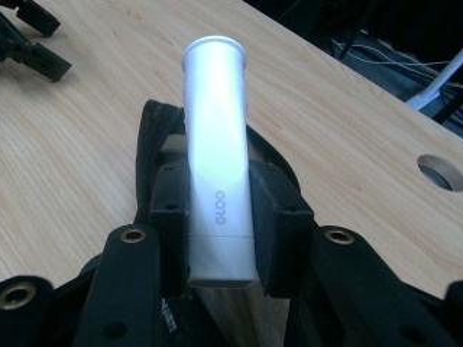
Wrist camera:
Operator: Grasp planning: width of the white glue stick?
Robot: 2.0 cm
Operator: Between the black pouch and the white glue stick, which is further from where the shot was taken?
Robot: the black pouch
